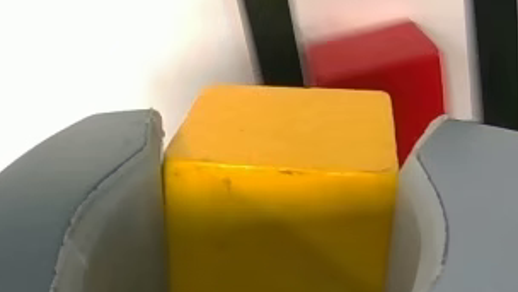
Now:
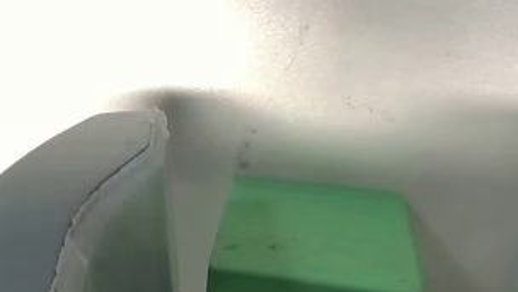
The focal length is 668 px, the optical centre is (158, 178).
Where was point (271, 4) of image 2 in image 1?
out of view
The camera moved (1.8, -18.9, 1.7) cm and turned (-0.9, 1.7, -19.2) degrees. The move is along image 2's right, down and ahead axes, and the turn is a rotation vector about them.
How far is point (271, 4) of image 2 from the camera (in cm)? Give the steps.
In image 1: out of view, so can't triangulate
Depth by eye ≈ 14.2 cm
